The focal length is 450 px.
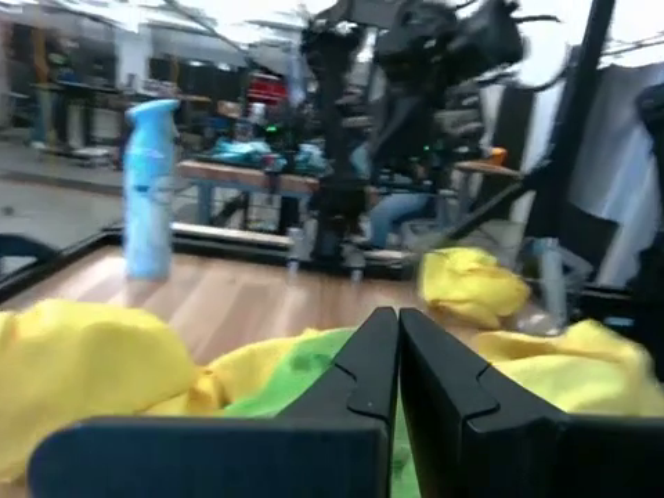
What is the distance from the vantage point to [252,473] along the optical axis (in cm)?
3.5

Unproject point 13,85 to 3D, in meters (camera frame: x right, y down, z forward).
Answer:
(-3.101, -1.599, 4.545)

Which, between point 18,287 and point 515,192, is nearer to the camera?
point 18,287

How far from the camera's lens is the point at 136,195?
615 millimetres

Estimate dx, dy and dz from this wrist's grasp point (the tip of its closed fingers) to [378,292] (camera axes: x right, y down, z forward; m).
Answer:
(0.058, 0.050, 0.605)

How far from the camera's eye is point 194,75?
4454 mm

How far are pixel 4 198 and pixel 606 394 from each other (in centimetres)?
453.5

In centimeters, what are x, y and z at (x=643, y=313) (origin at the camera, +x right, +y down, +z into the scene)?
(58.0, 12.0, 79.0)

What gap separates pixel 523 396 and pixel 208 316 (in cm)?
53.6

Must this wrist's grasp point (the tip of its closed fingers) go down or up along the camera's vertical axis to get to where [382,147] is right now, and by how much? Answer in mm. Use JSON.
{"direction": "up", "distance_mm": 127}

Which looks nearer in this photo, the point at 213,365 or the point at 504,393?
the point at 504,393

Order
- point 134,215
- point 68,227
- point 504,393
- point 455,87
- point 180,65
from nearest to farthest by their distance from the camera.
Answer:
point 504,393, point 455,87, point 134,215, point 68,227, point 180,65

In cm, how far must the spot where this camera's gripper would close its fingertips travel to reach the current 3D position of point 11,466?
30.7

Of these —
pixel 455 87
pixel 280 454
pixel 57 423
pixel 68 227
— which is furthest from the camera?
pixel 68 227

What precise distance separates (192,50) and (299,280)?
4.346 m

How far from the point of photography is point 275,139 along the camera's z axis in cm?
206.0

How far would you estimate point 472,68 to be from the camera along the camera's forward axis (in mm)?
485

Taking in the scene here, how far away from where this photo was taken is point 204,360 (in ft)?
1.535

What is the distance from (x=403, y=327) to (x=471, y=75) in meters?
0.473

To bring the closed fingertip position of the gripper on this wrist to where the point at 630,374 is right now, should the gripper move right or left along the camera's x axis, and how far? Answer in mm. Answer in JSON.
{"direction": "right", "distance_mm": 238}

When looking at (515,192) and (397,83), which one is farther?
(515,192)

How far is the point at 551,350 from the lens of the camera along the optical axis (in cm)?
41.2

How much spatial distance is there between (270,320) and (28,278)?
30.2 centimetres

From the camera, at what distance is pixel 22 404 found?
11.39 inches

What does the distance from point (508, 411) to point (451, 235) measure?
728 millimetres

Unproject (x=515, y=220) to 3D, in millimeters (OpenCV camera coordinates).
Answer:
(317, -49, 753)

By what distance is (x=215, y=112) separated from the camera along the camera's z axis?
4.534 meters
